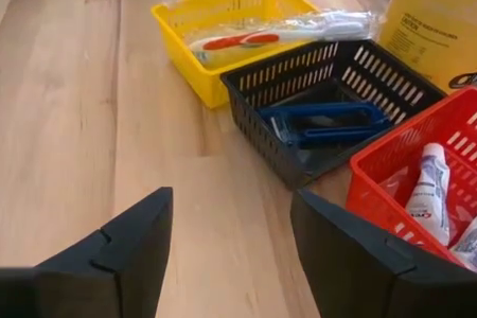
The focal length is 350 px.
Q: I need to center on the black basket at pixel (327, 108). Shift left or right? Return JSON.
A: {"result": "right"}
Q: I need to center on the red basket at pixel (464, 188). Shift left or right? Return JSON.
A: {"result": "right"}
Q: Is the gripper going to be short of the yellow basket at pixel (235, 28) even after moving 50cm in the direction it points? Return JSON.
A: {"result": false}
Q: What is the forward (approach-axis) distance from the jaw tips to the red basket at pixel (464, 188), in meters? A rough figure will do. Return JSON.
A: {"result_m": 0.15}
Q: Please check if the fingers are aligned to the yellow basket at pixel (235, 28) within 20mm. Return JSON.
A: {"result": false}
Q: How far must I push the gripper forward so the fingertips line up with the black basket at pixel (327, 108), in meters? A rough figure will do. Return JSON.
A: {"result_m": 0.21}
